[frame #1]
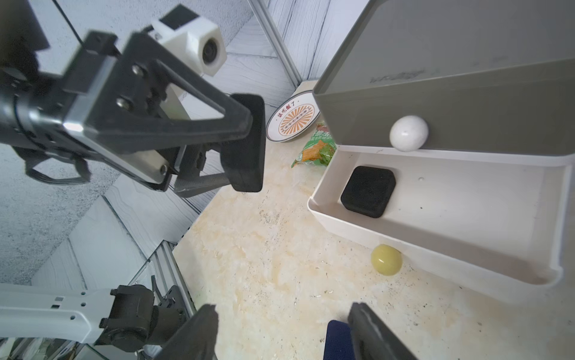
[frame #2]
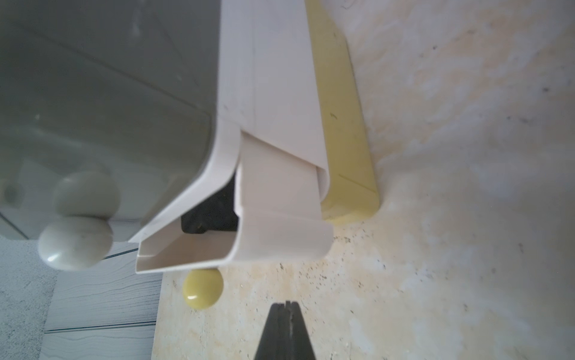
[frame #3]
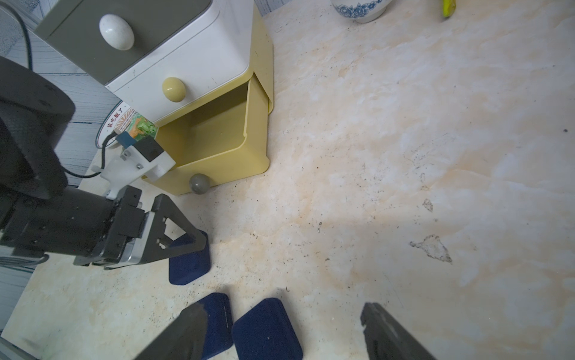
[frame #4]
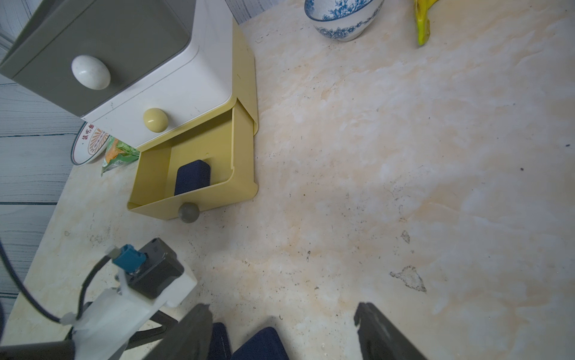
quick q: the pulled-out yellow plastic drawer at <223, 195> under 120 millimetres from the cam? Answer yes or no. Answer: No
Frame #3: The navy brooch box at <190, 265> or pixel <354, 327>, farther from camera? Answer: The navy brooch box at <190, 265>
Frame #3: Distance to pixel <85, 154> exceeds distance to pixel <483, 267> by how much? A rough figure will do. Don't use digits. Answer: Four hundred eighty-one millimetres
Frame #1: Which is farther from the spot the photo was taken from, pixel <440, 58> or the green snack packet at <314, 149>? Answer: The green snack packet at <314, 149>
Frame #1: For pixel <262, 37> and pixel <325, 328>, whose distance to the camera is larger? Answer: Pixel <262, 37>
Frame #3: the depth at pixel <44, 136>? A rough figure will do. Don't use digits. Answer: One hundred forty-two millimetres
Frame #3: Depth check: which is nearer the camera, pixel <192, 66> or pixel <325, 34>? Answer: Pixel <192, 66>
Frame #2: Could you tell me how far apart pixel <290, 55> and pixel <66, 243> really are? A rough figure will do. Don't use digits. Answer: One hundred fifty millimetres
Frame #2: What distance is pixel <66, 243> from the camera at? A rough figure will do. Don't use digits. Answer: One hundred one millimetres
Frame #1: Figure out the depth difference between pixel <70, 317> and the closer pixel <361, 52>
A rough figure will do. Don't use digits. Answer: Seventy-eight millimetres
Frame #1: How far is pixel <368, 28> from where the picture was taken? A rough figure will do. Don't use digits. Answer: Two hundred thirty-six millimetres
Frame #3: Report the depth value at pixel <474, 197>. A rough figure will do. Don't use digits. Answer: One hundred seventy-two millimetres
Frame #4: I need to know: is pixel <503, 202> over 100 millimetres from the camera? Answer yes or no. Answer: Yes
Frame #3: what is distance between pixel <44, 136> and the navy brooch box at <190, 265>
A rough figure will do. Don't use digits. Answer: One hundred sixty-nine millimetres
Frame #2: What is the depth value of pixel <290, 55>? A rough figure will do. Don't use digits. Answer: One hundred sixteen millimetres
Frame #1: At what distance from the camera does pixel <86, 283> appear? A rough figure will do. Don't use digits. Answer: Five hundred eighty-four millimetres
